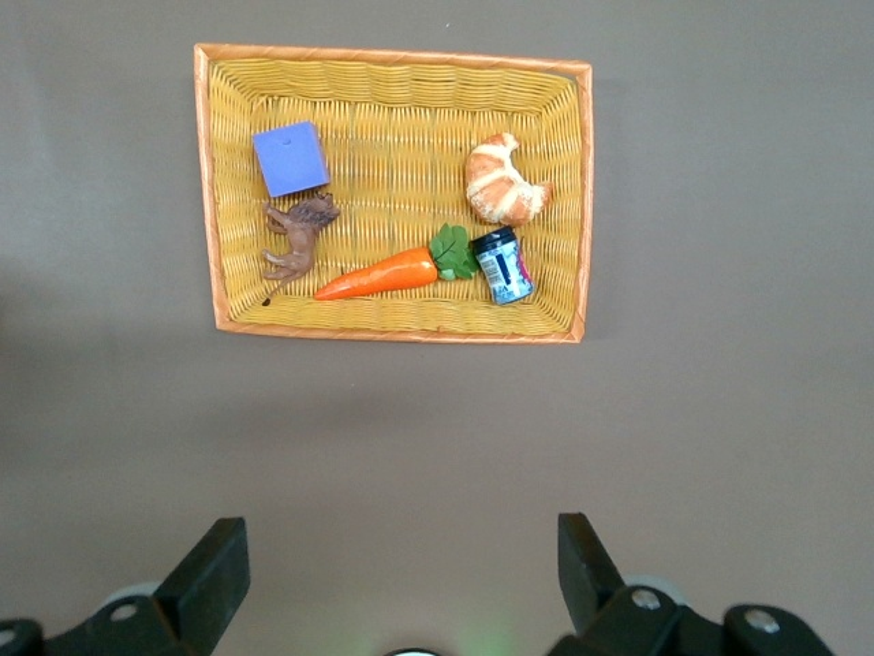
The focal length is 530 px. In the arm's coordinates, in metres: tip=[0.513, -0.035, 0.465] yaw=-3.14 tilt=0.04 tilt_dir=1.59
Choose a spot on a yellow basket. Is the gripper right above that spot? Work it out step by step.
Yellow basket: pixel (396, 325)
Spot straight below the gripper: (426, 324)
Offset right in the image ≈ -0.032 m
Offset up in the image ≈ 0.000 m
Image right, in the arm's axes = (cos(yaw), sin(yaw)) = (cos(-3.14), sin(-3.14)) = (-1.000, -0.002)
Image up, in the arm's axes = (-sin(yaw), cos(yaw)) = (0.002, -1.000)
Move = offset right · image right + offset up · image up = -0.032 · (-1.000, -0.002) + 0.000 · (0.002, -1.000) = (0.032, 0.000) m
Target = tip + move = (0.513, -0.035) + (0.032, 0.000) = (0.545, -0.035) m
Length of the move = √(0.032² + 0.000²) = 0.032 m
Lined up (within 0.02 m)? 0.032 ≥ 0.02, so no
